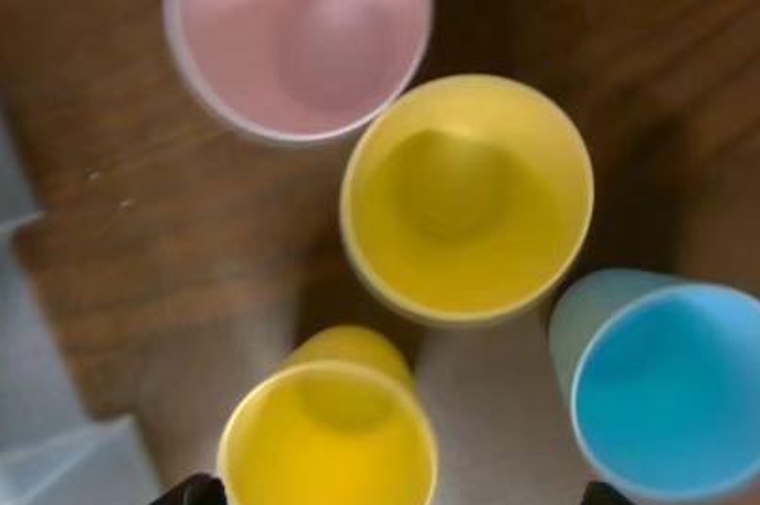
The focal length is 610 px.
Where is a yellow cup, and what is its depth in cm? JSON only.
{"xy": [468, 176], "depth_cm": 26.5}
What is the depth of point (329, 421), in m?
0.294
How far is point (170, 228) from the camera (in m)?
0.277
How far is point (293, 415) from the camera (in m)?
0.279
